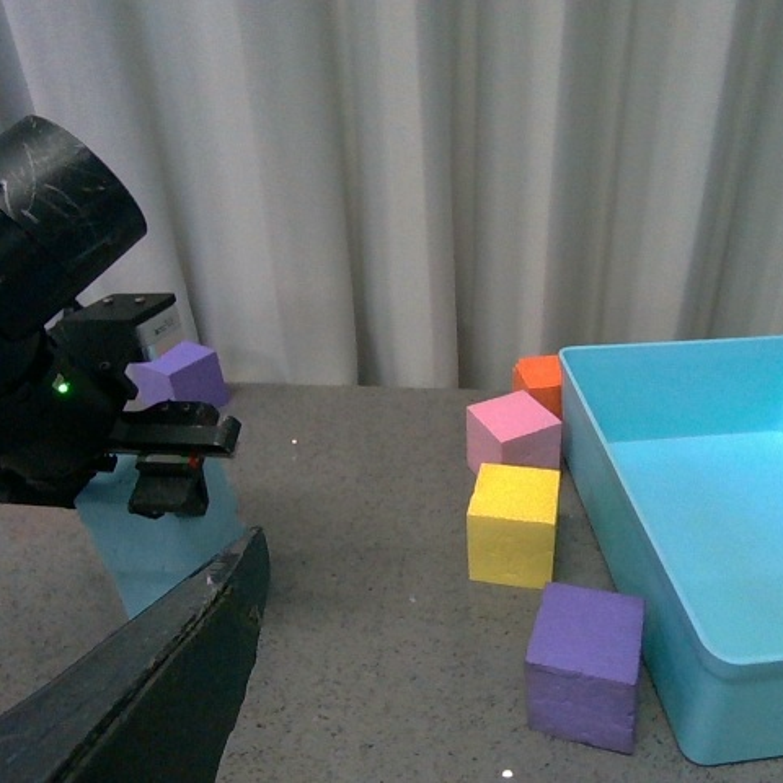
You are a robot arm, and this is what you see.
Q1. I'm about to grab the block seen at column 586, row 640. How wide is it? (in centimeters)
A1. About 5.8 centimeters.

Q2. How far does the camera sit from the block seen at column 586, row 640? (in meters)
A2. About 0.346 meters.

